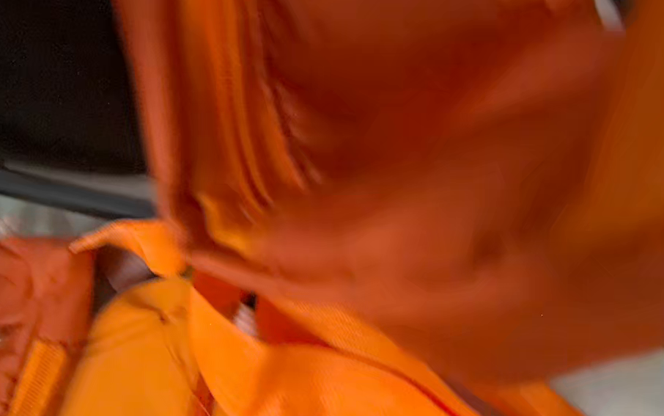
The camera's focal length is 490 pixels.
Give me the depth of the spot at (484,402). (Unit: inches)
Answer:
9.8 in.
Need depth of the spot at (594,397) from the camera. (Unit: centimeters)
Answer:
25.2 cm.
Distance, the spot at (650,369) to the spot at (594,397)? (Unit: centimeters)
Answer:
3.2 cm.
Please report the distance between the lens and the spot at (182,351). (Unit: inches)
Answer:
10.3 in.
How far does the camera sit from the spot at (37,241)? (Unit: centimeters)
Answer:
25.9 cm.
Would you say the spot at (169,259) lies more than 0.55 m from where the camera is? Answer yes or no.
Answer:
No.
